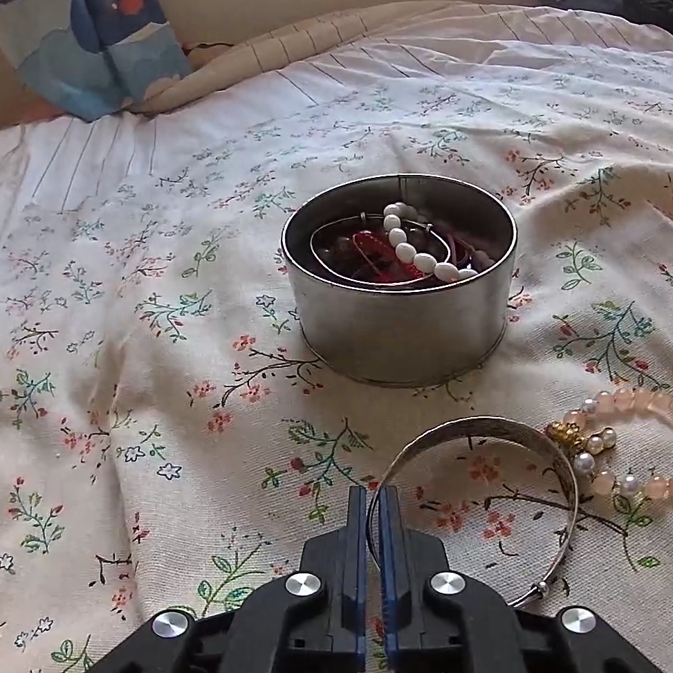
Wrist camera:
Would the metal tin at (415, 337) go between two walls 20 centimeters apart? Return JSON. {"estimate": true}
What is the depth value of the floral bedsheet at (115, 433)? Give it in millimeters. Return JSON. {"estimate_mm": 171}
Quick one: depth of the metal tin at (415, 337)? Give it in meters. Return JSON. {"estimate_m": 0.153}
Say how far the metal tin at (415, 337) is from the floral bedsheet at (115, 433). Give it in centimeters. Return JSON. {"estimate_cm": 13.9}
